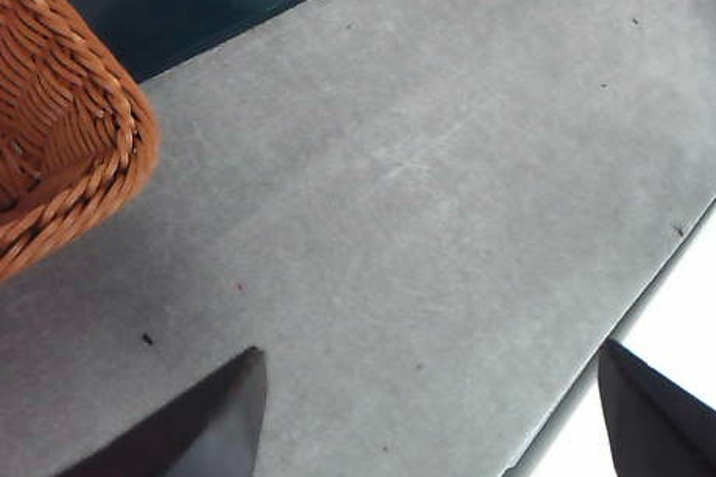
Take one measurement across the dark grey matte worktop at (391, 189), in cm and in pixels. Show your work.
Real span ≈ 25.2 cm
Opposite edges: (226, 45), (586, 359)
Span in the image = √((586 - 226)² + (359 - 45)²) = 478 px
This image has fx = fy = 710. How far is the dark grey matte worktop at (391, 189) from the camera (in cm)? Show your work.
Depth = focal length × real span / span in the image = 710 × 25.2 / 478 = 37.4 cm
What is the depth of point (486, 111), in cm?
41.9
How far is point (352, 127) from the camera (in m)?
0.373
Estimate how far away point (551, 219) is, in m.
0.411
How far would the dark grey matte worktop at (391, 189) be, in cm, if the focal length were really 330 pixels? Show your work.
Depth = focal length × real span / span in the image = 330 × 25.2 / 478 = 17.4 cm
